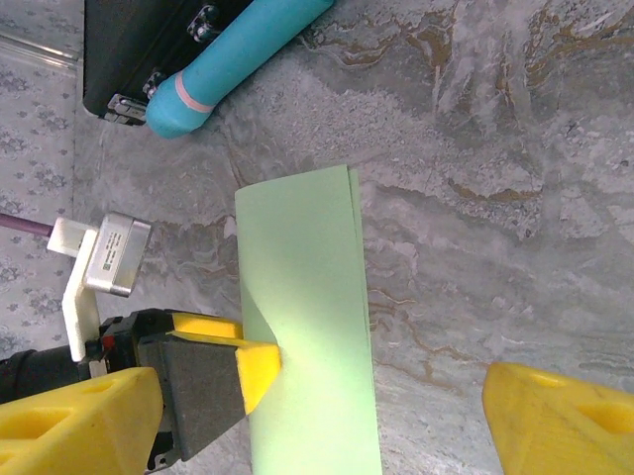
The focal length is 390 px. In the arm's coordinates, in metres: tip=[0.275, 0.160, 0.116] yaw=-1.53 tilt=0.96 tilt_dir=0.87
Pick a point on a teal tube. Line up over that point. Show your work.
Teal tube: pixel (185, 98)
Where the gripper would land: (496, 343)
Gap right in the image ≈ -0.209 m
Gap up in the image ≈ 0.179 m
Image right, in the arm's axes = (cos(yaw), sin(yaw)) = (cos(-1.53), sin(-1.53)) = (0.041, -0.999)
Image up, in the arm's axes = (-sin(yaw), cos(yaw)) = (0.999, 0.041)
Move = gap right · image right + gap up · image up = -0.209 · (0.041, -0.999) + 0.179 · (0.999, 0.041) = (0.170, 0.216) m
Target = tip + move = (0.275, 0.160) + (0.170, 0.216) = (0.445, 0.376) m
Length of the move = √(0.170² + 0.216²) = 0.275 m
Lined up before the move (within 0.02 m)? 0.275 ≥ 0.02, so no
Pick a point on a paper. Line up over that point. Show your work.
Paper: pixel (300, 242)
Where the gripper would land: (496, 343)
Gap right in the image ≈ -0.108 m
Gap up in the image ≈ 0.053 m
Image right, in the arm's axes = (cos(yaw), sin(yaw)) = (cos(-1.53), sin(-1.53)) = (0.041, -0.999)
Image up, in the arm's axes = (-sin(yaw), cos(yaw)) = (0.999, 0.041)
Move = gap right · image right + gap up · image up = -0.108 · (0.041, -0.999) + 0.053 · (0.999, 0.041) = (0.049, 0.110) m
Target = tip + move = (0.275, 0.160) + (0.049, 0.110) = (0.324, 0.270) m
Length of the move = √(0.049² + 0.110²) = 0.120 m
Lined up before the move (within 0.02 m)? 0.120 ≥ 0.02, so no
